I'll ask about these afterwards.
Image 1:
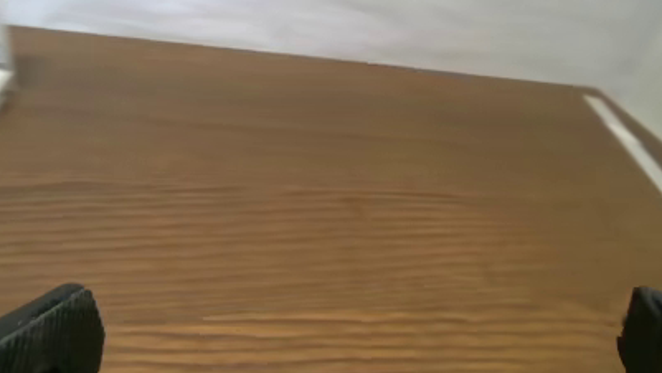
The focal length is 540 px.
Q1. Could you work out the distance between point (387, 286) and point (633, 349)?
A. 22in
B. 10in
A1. B

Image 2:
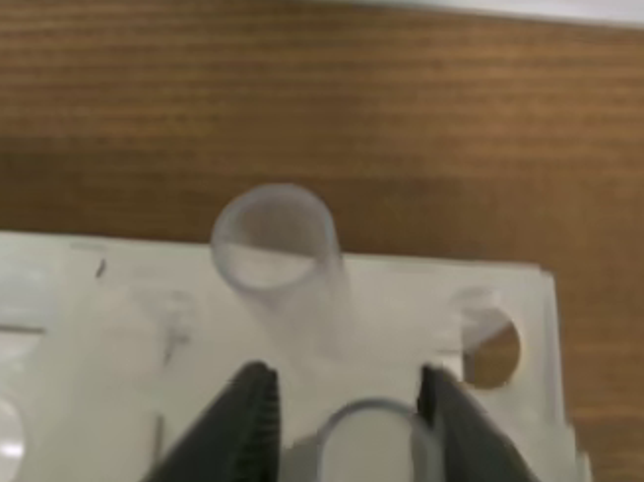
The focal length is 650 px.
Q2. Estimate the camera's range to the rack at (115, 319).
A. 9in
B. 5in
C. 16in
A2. B

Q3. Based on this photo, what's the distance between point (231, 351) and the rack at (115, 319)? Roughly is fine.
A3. 1in.

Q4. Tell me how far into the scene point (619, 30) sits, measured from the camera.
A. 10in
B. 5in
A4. A

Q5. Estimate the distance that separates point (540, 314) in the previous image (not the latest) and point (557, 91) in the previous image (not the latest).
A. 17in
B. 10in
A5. A

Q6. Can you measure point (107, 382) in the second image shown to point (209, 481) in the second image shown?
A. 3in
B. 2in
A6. B

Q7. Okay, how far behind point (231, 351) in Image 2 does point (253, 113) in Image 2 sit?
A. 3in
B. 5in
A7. B

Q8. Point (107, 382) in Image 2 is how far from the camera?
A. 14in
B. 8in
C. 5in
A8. C

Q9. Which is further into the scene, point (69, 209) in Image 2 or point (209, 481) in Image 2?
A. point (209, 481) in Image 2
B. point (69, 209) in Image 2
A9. B

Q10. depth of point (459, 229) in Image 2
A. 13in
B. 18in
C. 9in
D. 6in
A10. C

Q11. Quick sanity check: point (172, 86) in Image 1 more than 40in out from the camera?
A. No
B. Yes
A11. A

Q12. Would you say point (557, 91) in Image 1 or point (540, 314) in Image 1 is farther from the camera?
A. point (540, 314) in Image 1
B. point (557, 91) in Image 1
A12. B

